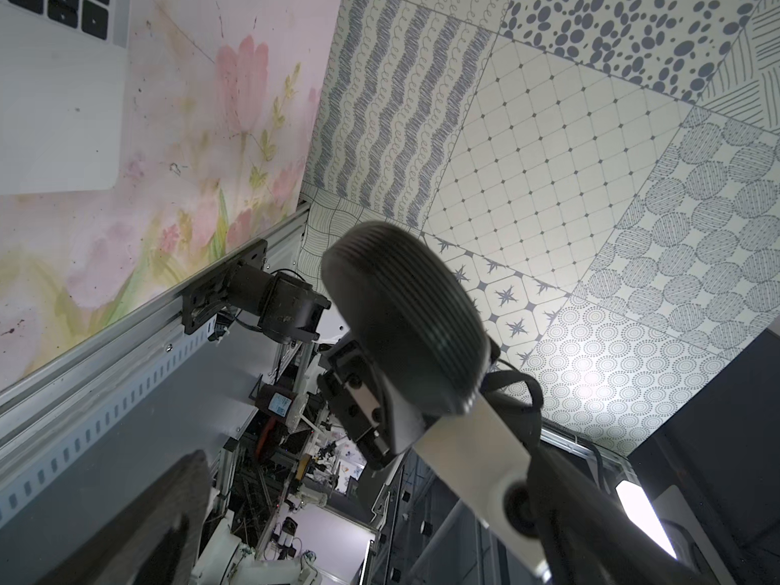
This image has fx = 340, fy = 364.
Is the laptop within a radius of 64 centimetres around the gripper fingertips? yes
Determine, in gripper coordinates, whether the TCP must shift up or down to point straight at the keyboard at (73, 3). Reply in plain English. For pointing at the keyboard at (73, 3), the required vertical shift in gripper coordinates is up.
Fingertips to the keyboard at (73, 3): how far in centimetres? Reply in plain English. The keyboard is located 28.3 centimetres from the end effector's fingertips.
